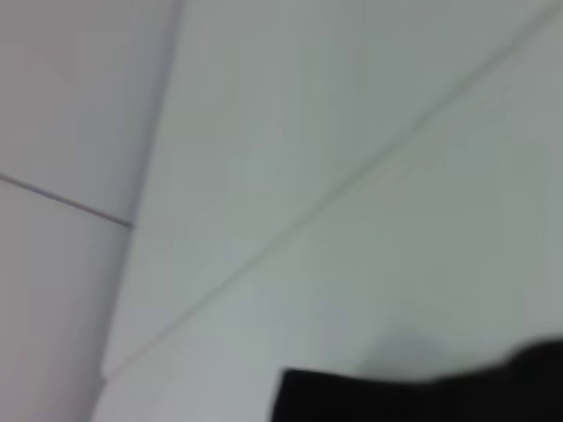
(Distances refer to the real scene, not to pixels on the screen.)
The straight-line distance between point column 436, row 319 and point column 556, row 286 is 7.2 cm.
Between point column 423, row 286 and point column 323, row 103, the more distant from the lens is point column 323, row 103.
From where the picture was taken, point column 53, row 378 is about 87.3 cm away.
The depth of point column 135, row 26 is 106.7 cm.
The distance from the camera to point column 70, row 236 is 93.3 cm.
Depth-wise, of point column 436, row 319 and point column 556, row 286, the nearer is point column 556, row 286.
